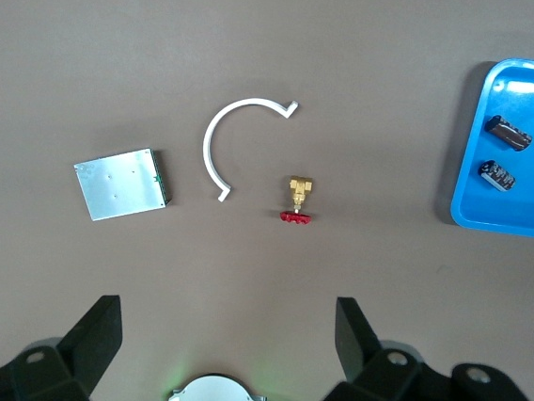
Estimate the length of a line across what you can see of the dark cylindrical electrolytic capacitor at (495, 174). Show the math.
Physical size ≈ 5.6 cm
Edge pixels: (482, 164), (511, 188)
Apparent size = √((511 − 482)² + (188 − 164)²) = 38 px
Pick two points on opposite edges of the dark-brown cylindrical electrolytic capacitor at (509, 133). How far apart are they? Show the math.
Physical size ≈ 6.5 cm
Edge pixels: (489, 120), (527, 145)
Apparent size = √((527 − 489)² + (145 − 120)²) = 45 px
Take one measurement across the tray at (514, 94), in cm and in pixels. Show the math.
Physical size ≈ 26.4 cm
Edge pixels: (500, 62), (500, 232)
Apparent size = 232 − 62 = 170 px
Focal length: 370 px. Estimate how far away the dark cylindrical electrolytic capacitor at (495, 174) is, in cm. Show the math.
Distance from the camera = focal length × physical size / apparent size = 370 × 5.6 / 38 = 54.5 cm
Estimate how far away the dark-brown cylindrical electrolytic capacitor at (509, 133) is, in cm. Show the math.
Distance from the camera = focal length × physical size / apparent size = 370 × 6.5 / 45 = 53.4 cm
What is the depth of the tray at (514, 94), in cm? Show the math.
Distance from the camera = focal length × physical size / apparent size = 370 × 26.4 / 170 = 57.5 cm
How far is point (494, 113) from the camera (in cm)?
56.5
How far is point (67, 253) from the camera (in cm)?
66.1
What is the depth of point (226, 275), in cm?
65.6
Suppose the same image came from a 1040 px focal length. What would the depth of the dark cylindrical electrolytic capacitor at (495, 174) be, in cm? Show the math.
Distance from the camera = focal length × physical size / apparent size = 1040 × 5.6 / 38 = 153.3 cm
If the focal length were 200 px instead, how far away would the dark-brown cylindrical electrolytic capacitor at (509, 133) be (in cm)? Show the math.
Distance from the camera = focal length × physical size / apparent size = 200 × 6.5 / 45 = 28.9 cm
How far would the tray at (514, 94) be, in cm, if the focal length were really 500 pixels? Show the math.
Distance from the camera = focal length × physical size / apparent size = 500 × 26.4 / 170 = 77.6 cm
